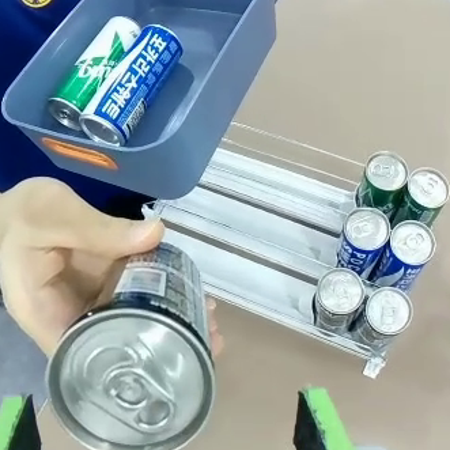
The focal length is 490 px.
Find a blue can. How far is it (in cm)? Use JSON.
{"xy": [121, 101], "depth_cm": 45.3}
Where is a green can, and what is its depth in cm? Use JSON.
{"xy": [116, 37], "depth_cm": 48.7}
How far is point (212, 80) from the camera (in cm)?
39.3
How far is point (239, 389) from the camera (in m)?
0.604
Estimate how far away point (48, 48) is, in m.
0.457
